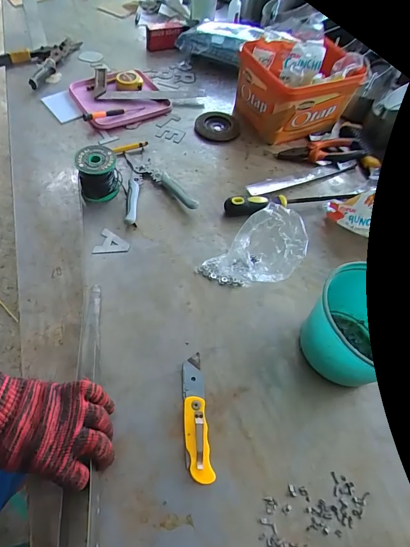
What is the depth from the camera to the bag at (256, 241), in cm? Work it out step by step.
Edge pixels: (220, 284), (295, 211)
True span across the view ≈ 14.3 cm
Span in pixels = √((295 - 220)² + (284 - 211)²) = 105 px
Focal length ≈ 340 px
Distance from the camera = focal length × true span / span in pixels = 340 × 14.3 / 105 = 46.3 cm
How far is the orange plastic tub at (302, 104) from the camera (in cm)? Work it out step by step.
Edge pixels: (237, 79), (365, 79)
True span across the view ≈ 27.1 cm
Span in pixels = 365 - 237 = 128 px
Distance from the camera = focal length × true span / span in pixels = 340 × 27.1 / 128 = 72.0 cm
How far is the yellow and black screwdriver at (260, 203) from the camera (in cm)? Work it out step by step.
Edge pixels: (225, 200), (353, 197)
True span across the view ≈ 22.3 cm
Span in pixels = √((353 - 225)² + (200 - 197)²) = 128 px
Distance from the camera = focal length × true span / span in pixels = 340 × 22.3 / 128 = 59.2 cm
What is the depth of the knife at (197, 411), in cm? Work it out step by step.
Edge pixels: (187, 359), (203, 485)
True span across the view ≈ 15.1 cm
Span in pixels = √((203 - 187)² + (485 - 359)²) = 127 px
Distance from the camera = focal length × true span / span in pixels = 340 × 15.1 / 127 = 40.4 cm
